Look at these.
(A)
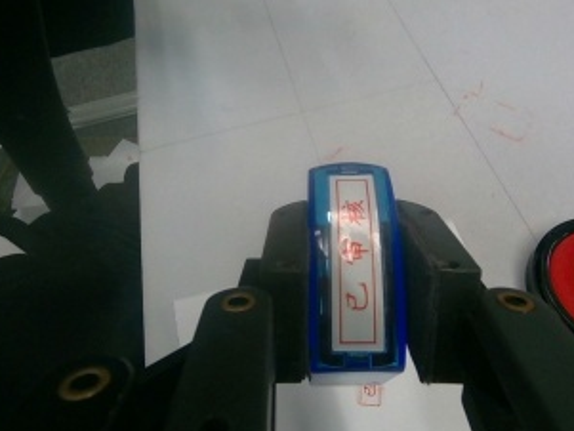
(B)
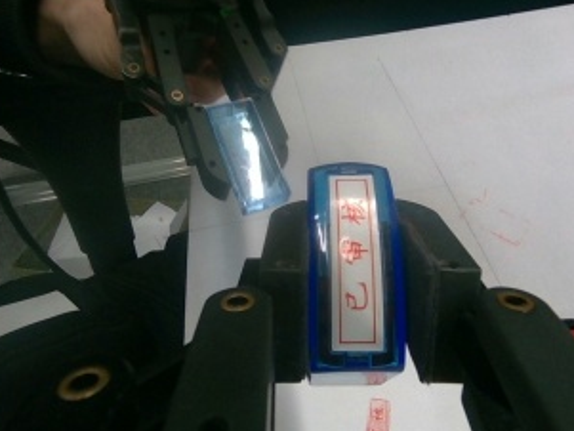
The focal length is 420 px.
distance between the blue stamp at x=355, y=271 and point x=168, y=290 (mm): 306
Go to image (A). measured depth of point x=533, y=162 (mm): 224
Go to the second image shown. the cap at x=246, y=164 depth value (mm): 188
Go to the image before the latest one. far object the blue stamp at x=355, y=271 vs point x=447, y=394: point x=447, y=394
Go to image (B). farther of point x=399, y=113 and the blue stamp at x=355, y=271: point x=399, y=113
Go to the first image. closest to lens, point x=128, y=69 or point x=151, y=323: point x=151, y=323
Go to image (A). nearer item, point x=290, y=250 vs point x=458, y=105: point x=290, y=250
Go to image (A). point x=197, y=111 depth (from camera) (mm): 280
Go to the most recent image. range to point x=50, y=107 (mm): 361
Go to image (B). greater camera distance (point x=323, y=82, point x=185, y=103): point x=323, y=82
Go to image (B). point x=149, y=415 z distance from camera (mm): 62
